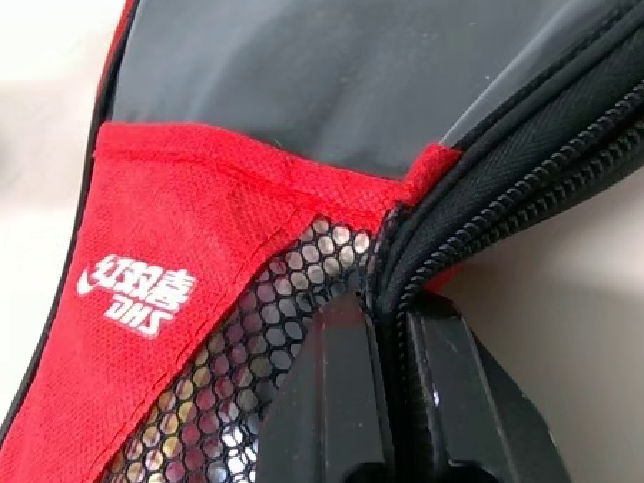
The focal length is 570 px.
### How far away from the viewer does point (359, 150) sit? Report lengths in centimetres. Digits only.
11.2

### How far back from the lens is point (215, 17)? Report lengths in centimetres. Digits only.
14.4

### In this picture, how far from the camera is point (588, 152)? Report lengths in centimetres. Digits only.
7.9

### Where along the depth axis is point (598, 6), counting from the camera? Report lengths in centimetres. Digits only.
8.1

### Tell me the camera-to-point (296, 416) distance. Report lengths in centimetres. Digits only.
6.6

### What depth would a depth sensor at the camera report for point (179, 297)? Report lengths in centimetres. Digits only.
11.2

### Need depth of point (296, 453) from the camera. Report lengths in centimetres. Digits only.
6.1

